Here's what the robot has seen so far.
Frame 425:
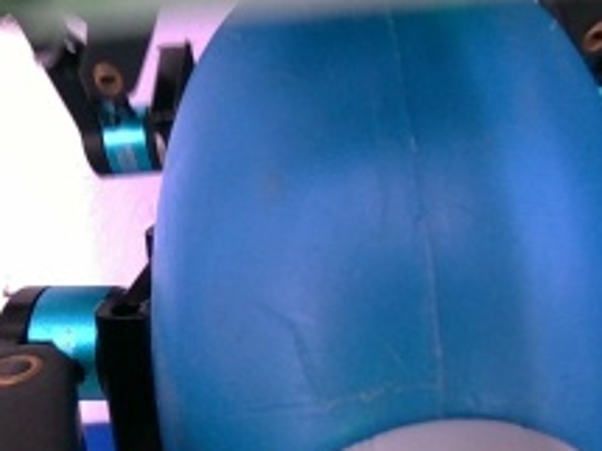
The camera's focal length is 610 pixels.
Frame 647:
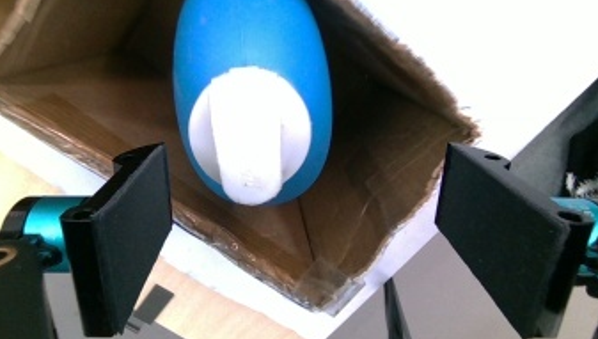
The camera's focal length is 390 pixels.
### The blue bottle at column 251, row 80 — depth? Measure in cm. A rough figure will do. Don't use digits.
Ten centimetres.

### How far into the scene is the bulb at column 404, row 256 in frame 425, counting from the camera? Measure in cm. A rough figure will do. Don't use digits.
Six centimetres.

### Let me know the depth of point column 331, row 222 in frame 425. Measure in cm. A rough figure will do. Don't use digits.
Seven centimetres.

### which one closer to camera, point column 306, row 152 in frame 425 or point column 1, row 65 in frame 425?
Point column 306, row 152 in frame 425.

